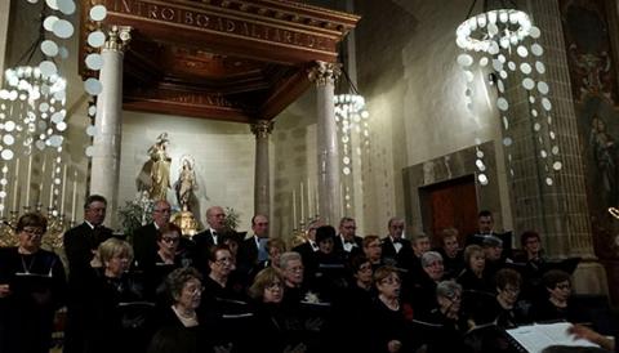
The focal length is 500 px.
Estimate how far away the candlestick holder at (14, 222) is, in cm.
766.4
